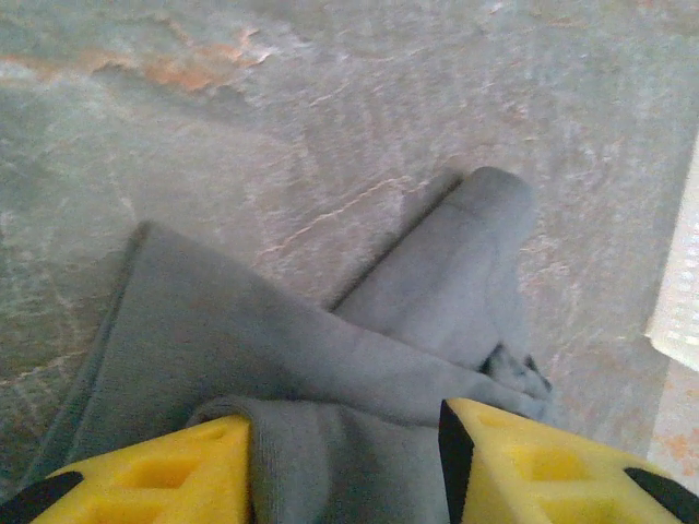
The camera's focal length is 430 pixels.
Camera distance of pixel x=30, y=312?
I'd estimate 3.1 in.

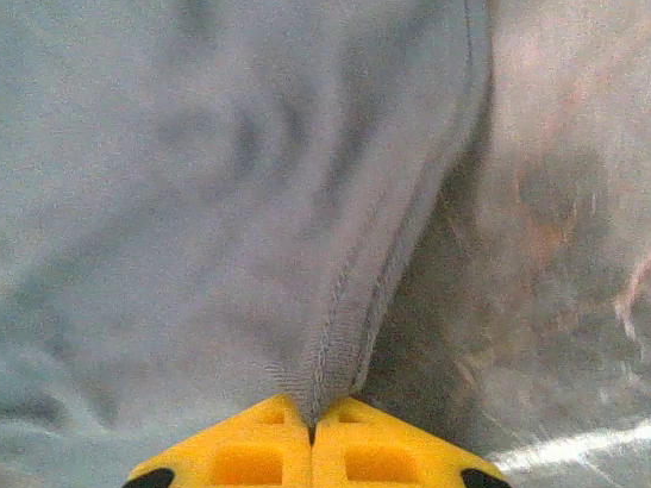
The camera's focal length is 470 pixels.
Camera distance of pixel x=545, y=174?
I'd estimate 5.3 in.

